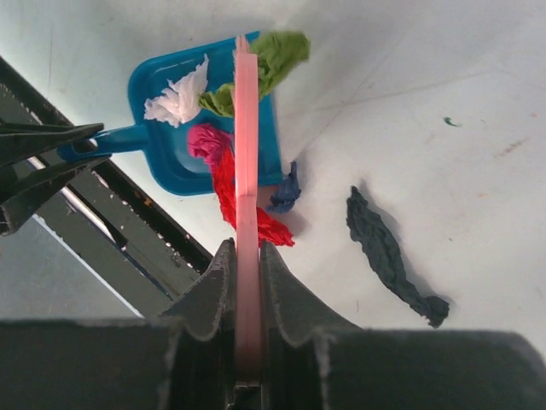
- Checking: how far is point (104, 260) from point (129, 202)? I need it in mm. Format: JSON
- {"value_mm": 93}
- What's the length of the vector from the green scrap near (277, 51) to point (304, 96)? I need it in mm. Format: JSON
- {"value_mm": 47}
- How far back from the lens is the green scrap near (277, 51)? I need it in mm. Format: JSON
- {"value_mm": 268}
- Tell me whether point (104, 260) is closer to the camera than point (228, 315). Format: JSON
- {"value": false}
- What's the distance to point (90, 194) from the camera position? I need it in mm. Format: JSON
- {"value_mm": 411}
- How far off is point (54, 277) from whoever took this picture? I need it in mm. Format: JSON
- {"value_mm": 487}
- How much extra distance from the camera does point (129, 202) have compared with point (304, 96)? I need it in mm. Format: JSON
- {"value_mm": 100}
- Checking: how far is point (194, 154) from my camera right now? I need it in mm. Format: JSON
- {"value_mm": 325}
